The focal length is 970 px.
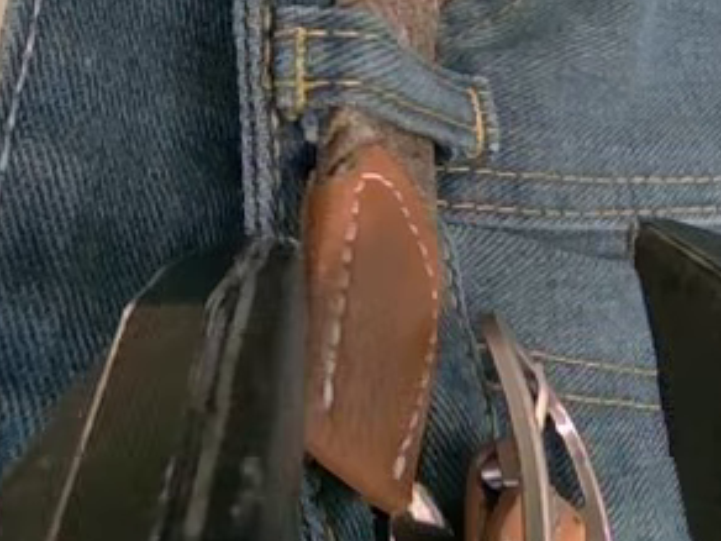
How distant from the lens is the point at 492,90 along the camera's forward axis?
13.5cm

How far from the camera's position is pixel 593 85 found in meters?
0.148

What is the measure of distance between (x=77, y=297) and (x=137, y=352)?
3.3 cm

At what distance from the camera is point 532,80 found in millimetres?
140

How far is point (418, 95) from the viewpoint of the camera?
11.5cm

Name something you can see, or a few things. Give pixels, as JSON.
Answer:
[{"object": "buckle", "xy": [551, 512]}]

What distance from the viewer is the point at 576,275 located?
142 mm

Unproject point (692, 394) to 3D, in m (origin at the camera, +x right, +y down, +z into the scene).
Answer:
(0.030, 0.011, 0.086)

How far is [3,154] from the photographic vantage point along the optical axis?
0.106 m

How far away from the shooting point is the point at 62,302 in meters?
0.103

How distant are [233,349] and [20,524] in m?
0.018

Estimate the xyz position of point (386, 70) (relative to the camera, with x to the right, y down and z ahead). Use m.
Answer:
(0.003, -0.023, 0.110)

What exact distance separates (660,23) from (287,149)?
8.7cm

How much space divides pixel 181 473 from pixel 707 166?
12.7 cm

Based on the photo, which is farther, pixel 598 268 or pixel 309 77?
pixel 598 268

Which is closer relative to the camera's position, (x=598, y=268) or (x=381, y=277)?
(x=381, y=277)

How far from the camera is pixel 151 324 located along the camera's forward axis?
0.076 metres

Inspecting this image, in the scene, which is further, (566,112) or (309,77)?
(566,112)
